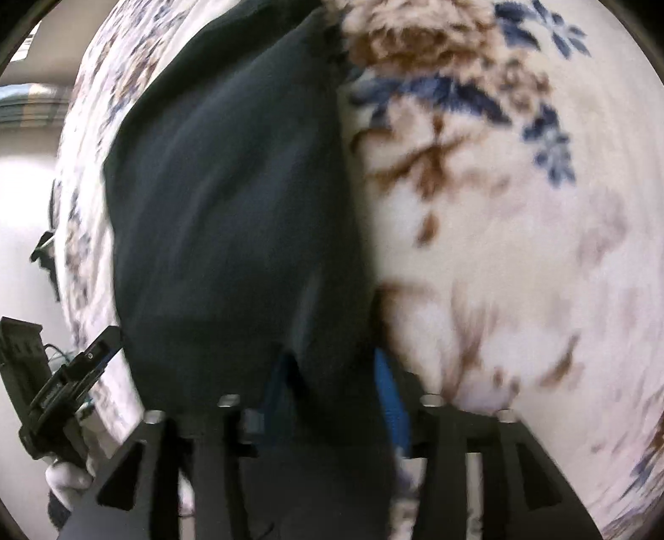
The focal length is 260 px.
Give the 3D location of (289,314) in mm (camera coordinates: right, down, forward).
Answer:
(-20, 21, 120)

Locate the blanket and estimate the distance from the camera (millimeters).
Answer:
(521, 207), 98 millimeters

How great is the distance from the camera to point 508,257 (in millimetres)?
104

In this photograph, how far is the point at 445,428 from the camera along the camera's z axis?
0.06 metres

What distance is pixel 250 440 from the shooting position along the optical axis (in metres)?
0.06

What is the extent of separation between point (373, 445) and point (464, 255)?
0.355 feet

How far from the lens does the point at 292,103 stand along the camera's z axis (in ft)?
0.38

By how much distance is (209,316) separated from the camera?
0.442 feet

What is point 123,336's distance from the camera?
0.544 feet

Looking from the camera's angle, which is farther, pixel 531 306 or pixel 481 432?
pixel 531 306

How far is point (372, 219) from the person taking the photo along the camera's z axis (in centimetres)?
12.8

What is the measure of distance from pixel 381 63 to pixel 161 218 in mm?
169

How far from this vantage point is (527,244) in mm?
99

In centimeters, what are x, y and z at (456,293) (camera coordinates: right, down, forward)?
(6.1, 1.1, 11.5)

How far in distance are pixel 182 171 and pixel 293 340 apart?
0.421 ft

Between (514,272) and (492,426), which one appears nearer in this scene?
(492,426)

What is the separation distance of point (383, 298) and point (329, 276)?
0.106 ft
